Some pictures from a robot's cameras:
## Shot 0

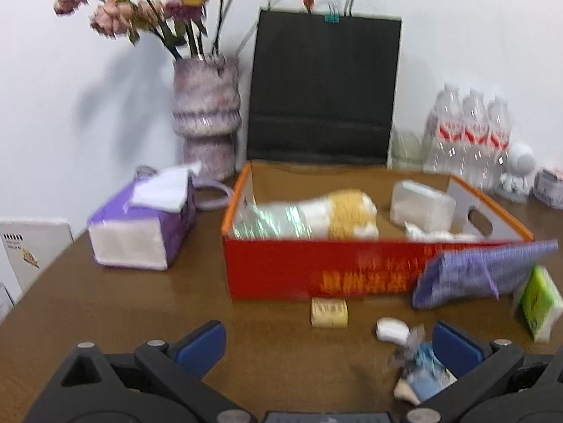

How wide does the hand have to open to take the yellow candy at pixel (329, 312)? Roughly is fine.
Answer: 3 cm
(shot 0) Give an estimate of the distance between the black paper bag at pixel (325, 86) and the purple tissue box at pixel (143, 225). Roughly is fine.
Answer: 37 cm
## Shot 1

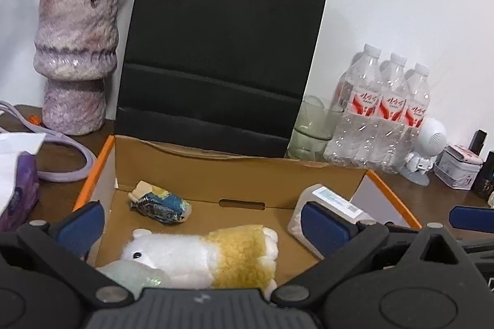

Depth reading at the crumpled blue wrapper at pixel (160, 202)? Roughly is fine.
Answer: 31 cm
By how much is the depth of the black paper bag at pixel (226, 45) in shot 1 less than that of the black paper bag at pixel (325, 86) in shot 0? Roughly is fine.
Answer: 11 cm
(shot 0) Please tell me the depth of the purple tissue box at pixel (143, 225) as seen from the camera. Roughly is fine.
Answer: 30 cm
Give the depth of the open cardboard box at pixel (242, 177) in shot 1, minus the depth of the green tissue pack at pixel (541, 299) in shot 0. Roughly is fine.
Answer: 8 cm
